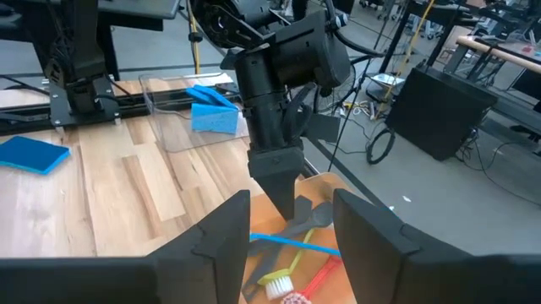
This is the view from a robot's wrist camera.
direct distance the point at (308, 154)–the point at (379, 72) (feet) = 6
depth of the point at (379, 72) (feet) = 10
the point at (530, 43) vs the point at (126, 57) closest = point at (530, 43)
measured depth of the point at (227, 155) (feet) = 2
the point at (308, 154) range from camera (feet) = 7
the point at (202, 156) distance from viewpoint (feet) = 2
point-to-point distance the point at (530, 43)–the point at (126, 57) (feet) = 11
